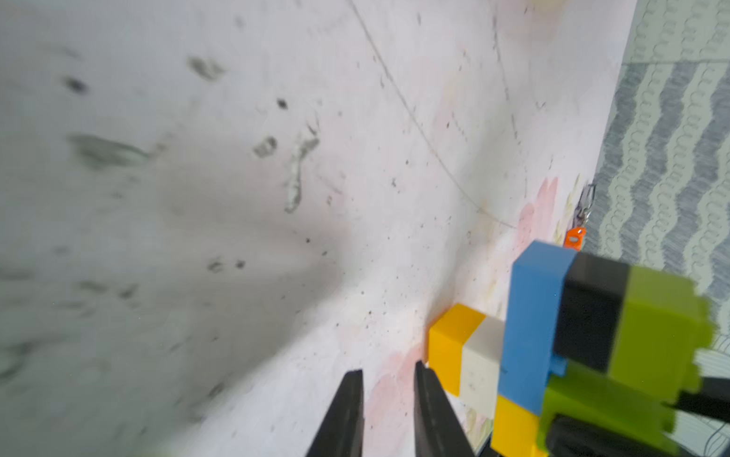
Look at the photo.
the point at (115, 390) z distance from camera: 0.076 meters
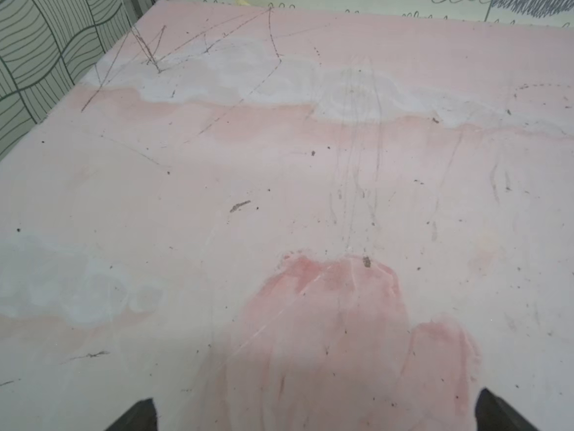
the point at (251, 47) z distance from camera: 0.311 meters
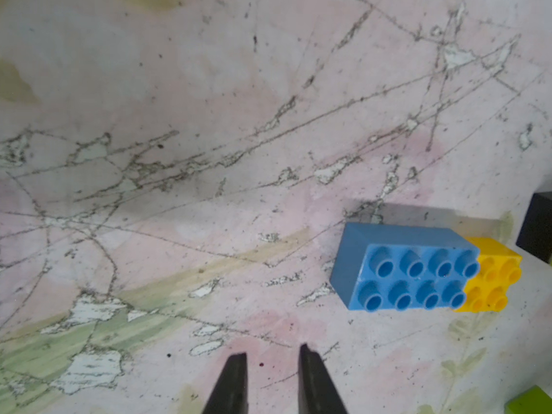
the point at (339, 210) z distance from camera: 0.146 meters
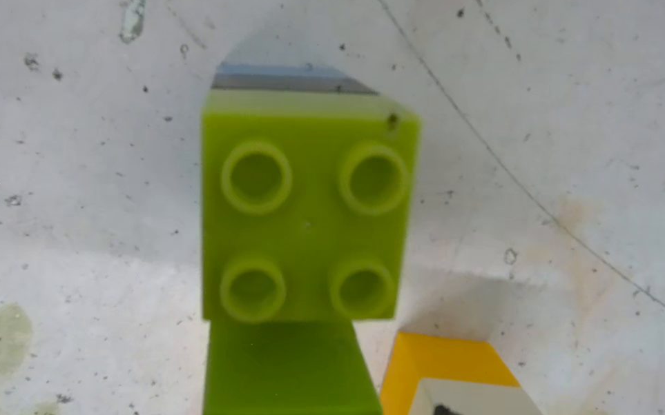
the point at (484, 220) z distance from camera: 0.145 meters
